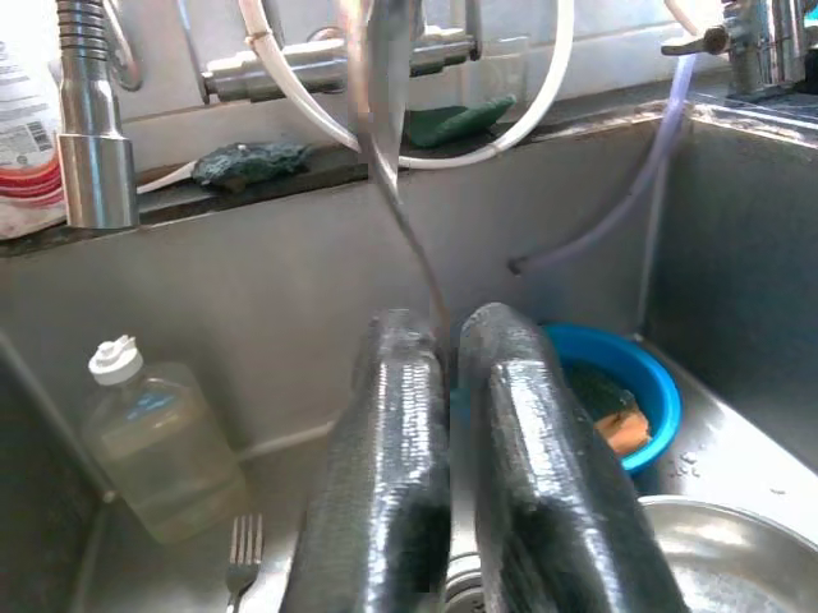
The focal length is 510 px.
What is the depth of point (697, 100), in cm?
37.5
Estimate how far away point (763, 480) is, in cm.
35.5
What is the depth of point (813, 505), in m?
0.337
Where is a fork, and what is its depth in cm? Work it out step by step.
Position in the image: (243, 562)
Endpoints: (229, 561), (260, 564)
Apparent size = √((260 − 229)² + (564 − 561)²) = 31 px
Real size ≈ 2.2 cm
Distance = focal length × real size / apparent size = 510 × 2.2 / 31 = 36.2 cm
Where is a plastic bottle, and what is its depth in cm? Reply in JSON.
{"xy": [154, 433], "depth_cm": 32.1}
